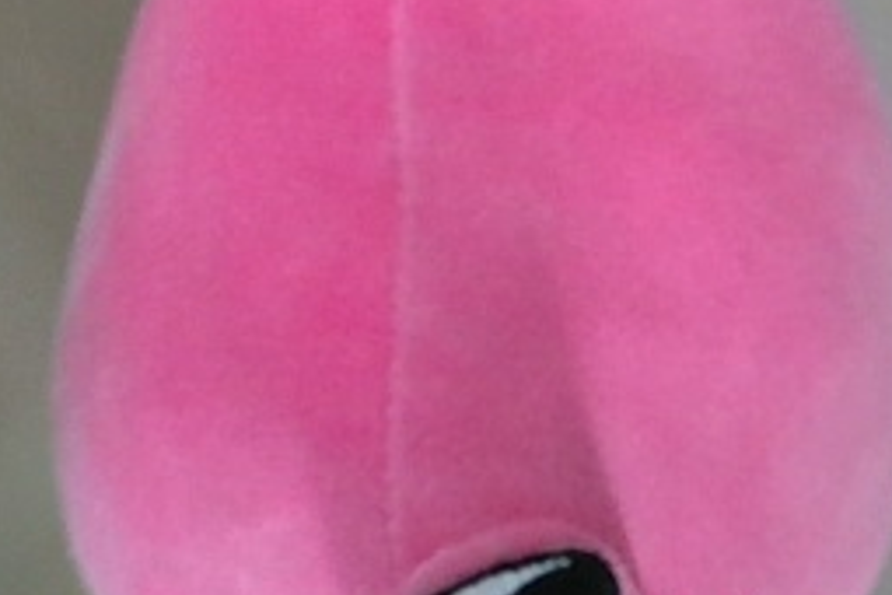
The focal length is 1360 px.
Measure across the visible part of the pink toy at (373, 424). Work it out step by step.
True span ≈ 12.3 cm
Edge pixels: (62, 347), (883, 552)
Span in pixels = √((883 − 62)² + (552 − 347)²) = 846 px
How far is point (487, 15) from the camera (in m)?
0.183
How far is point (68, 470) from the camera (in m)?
0.191
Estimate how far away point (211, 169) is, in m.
0.181
